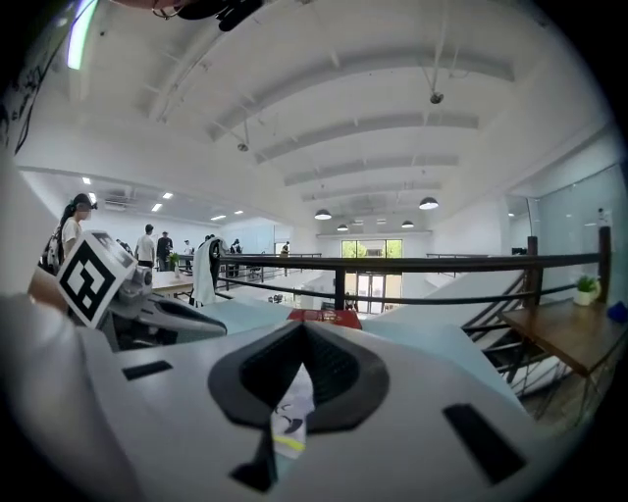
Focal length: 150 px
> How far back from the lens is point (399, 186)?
about 193.6 in
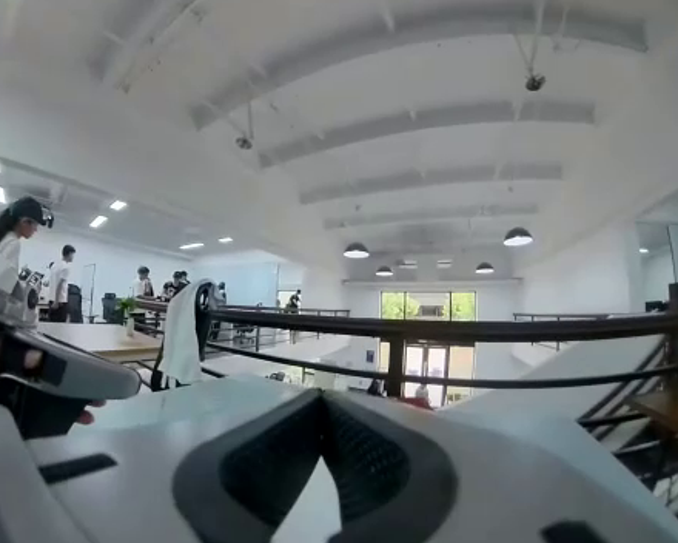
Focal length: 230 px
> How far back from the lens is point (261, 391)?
about 31.6 in
